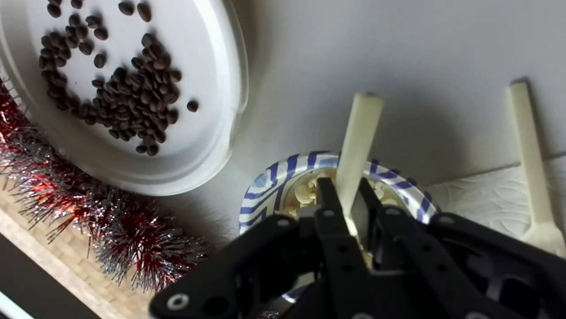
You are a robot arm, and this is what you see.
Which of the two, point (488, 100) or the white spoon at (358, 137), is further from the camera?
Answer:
Point (488, 100)
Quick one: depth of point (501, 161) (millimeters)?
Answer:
206 mm
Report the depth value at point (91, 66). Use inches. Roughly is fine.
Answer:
10 in
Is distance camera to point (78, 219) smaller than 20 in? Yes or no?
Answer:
Yes
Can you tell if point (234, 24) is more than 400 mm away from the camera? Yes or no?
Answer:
No
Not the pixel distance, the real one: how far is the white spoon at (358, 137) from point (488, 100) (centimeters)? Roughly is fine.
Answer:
11 cm
